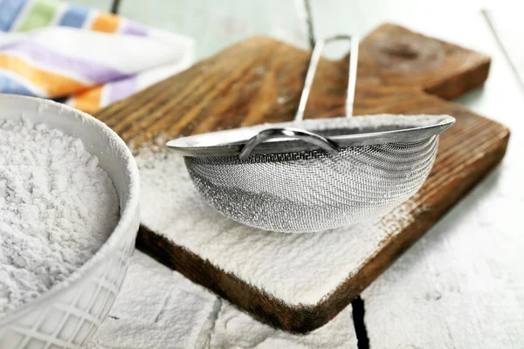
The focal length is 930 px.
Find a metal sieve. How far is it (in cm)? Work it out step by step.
Position in the image: (314, 164)
Edges: (191, 177), (435, 148)
Apparent size = √((435 - 191)² + (177 - 148)²) = 246 px
Physical size ≈ 12.3 cm
Depth = focal length · physical size / apparent size = 930 · 12.3 / 246 = 46.5 cm
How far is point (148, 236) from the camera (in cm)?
49.3
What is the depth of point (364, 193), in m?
0.465
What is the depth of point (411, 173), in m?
0.473
